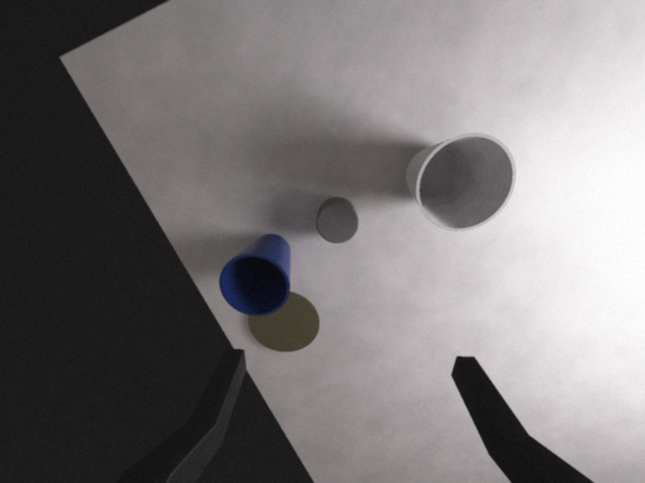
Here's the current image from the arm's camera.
From where this photo was taken, how far away is the coaster at <287, 326>? In metres, please.

0.393m

Estimate the camera's range to the cup at <258, 276>. In metres, please.

0.339m

Compare the point at <344, 105> with the point at <397, 325>: which one is closer to the camera?

The point at <344, 105>

What margin of depth does the point at <117, 249> have over the cylinder at <337, 220>? In metres, please.

0.715m

The point at <490, 264> or the point at <581, 461>: which one is nearer the camera?

The point at <490, 264>

